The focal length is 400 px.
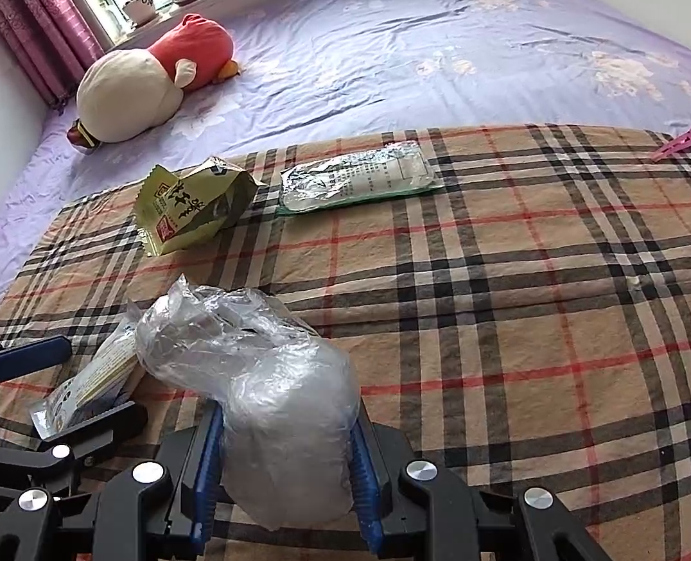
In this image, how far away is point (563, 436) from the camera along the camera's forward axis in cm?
11.9

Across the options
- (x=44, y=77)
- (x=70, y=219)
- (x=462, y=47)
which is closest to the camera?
(x=70, y=219)

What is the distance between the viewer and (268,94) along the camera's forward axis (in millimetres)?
868

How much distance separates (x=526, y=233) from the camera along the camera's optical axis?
0.181 m

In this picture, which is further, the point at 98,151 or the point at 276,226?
the point at 98,151

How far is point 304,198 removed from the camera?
0.222 meters

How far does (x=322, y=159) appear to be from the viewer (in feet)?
0.787

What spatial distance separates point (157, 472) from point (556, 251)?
181 millimetres

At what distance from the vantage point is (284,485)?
0.288ft

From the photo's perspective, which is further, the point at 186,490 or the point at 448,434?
the point at 448,434

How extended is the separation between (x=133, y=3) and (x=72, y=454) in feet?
5.832

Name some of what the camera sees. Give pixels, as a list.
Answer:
- crumpled clear plastic bag (263, 382)

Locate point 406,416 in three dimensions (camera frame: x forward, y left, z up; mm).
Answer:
(139, -23, -49)

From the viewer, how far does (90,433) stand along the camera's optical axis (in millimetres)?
128

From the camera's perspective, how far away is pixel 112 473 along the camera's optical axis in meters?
0.140

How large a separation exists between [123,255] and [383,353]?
19.6 centimetres

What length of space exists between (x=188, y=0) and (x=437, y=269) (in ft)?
5.535

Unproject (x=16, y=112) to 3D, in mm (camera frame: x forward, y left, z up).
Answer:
(1002, 1203, 671)
